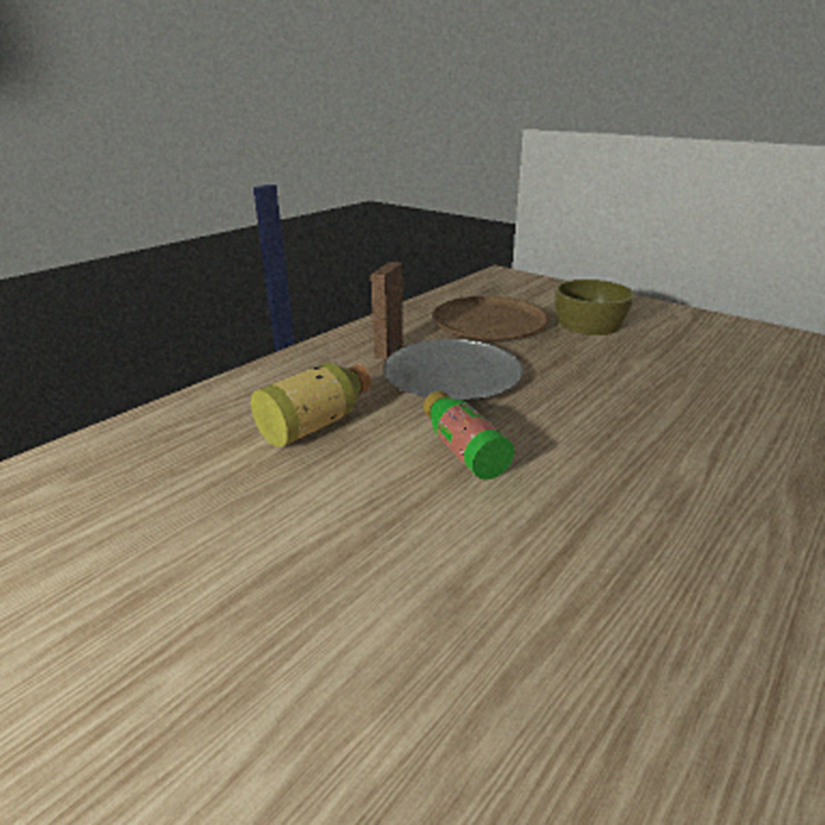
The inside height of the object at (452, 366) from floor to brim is 9 mm.
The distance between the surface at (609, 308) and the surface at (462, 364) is 220 mm.
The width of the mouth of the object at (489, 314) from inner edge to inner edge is 160 mm.
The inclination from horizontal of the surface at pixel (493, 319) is 0 deg.
